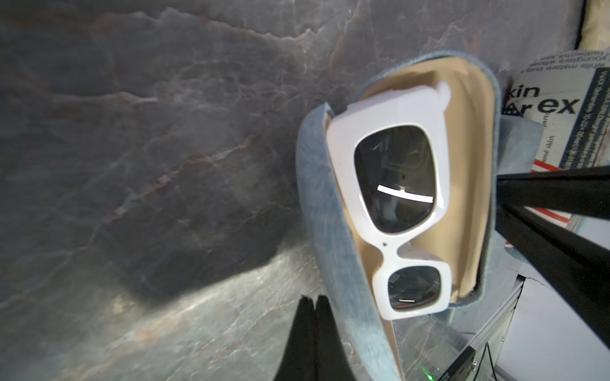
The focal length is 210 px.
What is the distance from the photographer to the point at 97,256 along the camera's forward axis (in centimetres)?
7.2

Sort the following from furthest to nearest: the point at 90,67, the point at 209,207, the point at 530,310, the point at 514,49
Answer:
1. the point at 530,310
2. the point at 514,49
3. the point at 209,207
4. the point at 90,67

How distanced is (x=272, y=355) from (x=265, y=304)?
1.45 inches

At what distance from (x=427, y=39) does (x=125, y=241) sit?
172mm

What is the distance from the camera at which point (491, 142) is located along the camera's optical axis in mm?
87

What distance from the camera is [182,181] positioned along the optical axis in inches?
3.11

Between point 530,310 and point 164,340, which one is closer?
point 164,340

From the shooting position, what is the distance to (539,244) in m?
0.085

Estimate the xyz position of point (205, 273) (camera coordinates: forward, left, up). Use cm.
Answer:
(9.2, 4.4, -3.5)

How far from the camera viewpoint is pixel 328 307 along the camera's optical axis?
8.6 centimetres

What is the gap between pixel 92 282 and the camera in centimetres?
7.3

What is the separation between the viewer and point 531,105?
17.4cm

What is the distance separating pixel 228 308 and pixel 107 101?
90 mm

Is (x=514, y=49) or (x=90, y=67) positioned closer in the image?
(x=90, y=67)

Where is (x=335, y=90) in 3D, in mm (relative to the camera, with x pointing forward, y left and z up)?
(102, -13, 43)

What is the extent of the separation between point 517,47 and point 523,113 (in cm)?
5.2

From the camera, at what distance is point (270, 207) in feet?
0.328
